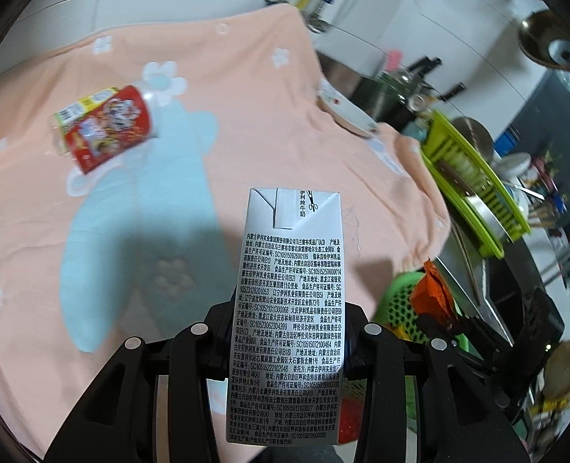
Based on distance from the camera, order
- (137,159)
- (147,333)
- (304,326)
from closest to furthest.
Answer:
(304,326) < (147,333) < (137,159)

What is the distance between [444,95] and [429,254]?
2.069 ft

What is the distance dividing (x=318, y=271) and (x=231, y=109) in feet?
1.235

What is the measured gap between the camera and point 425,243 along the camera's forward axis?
0.368 meters

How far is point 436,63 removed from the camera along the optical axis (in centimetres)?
50.0

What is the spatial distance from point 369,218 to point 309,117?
257mm

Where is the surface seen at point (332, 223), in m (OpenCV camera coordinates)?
(0.020, -0.003, 0.093)

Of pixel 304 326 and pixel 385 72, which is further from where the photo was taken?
pixel 385 72

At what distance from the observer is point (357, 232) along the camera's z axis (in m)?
0.300

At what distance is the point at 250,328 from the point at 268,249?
0.101 feet

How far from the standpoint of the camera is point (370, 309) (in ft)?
0.805

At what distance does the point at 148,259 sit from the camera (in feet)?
0.596

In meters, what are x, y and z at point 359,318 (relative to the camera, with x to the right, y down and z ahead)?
(0.031, 0.036, 0.087)

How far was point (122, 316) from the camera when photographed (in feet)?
0.476

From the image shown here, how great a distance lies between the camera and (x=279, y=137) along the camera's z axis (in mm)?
358

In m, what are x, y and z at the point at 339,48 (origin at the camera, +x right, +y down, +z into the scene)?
(0.170, -0.575, 0.531)

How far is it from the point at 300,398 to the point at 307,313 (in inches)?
1.31

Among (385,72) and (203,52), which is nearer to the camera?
(203,52)

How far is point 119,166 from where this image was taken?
21.8 cm

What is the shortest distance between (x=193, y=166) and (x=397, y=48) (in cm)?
75.5

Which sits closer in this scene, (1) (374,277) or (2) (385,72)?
(1) (374,277)

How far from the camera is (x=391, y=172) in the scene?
45.7 centimetres

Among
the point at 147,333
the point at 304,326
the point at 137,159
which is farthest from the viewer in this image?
the point at 137,159
